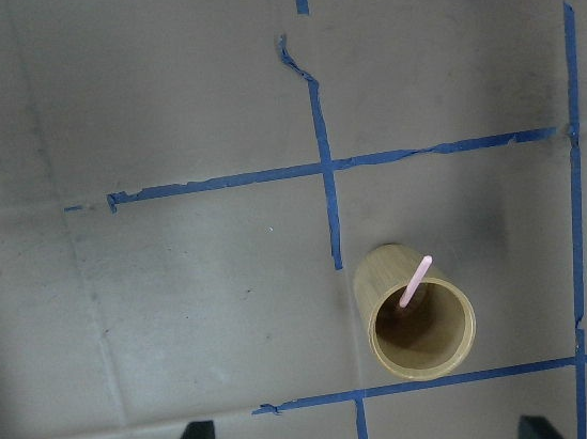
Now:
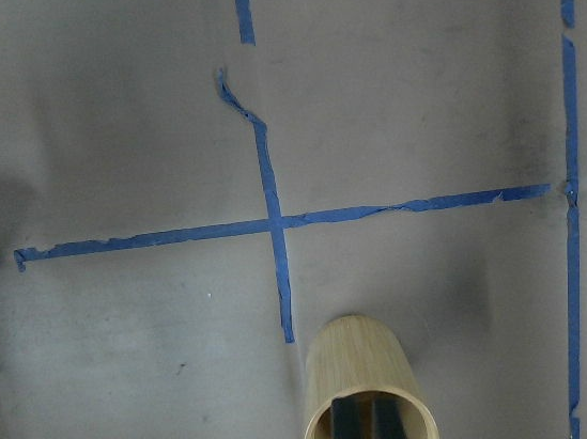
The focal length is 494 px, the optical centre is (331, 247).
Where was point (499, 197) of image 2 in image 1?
[513, 139]
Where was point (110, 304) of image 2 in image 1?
[188, 239]
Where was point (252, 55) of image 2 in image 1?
[307, 23]
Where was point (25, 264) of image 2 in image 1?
[116, 206]
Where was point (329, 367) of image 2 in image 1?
[382, 274]
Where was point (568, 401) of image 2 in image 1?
[574, 314]
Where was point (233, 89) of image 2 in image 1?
[291, 52]
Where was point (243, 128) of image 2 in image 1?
[299, 85]
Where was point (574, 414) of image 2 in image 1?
[580, 326]
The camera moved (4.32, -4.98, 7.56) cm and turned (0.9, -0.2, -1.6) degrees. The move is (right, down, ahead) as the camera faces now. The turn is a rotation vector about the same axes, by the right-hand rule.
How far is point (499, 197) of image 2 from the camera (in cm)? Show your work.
Match in image 1: (513, 139)
Lens distortion: small
Corrected for the turn = (513, 139) rotated by (-0.9, 0.2, 1.6) degrees = (517, 152)
Parallax in y = 152 - 197 = -45 px
Pixels from centre = 152 - 247 = -95 px
Depth = (focal length · move down - pixels from centre · move ahead) / parallax = (494 · (-4.98) - (-95) · 7.56) / (-45) = (-2460.12 - (-718.2)) / (-45) = -1741.92 / (-45) = 38.7 cm
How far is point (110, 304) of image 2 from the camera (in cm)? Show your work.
Match in image 1: (188, 239)
Lens distortion: small
Corrected for the turn = (188, 239) rotated by (-0.9, 0.2, 1.6) degrees = (190, 243)
Parallax in x = 190 - 110 = 80 px
Pixels from centre = 190 - 331 = -141 px
Depth = (focal length · move right - pixels from centre · move ahead) / parallax = (494 · 4.32 - (-141) · 7.56) / 80 = (2134.08 - (-1065.96)) / 80 = 3200.04 / 80 = 40.0 cm
